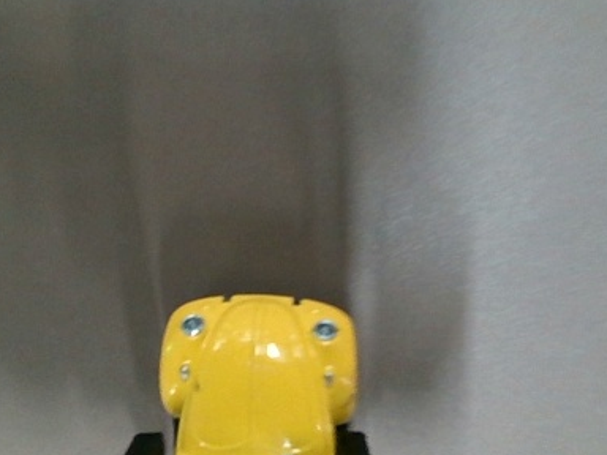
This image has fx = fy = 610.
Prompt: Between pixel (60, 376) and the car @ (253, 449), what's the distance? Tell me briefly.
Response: The distance is about 6.2 cm.

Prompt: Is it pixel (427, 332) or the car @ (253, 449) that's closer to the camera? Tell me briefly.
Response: The car @ (253, 449) is closest.

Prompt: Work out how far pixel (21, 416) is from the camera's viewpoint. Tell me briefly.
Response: I'd estimate 16.0 cm.

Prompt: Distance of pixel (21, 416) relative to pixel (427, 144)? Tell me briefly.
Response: Close to 12.7 cm.

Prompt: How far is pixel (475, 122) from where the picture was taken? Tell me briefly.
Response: Approximately 14.2 cm.

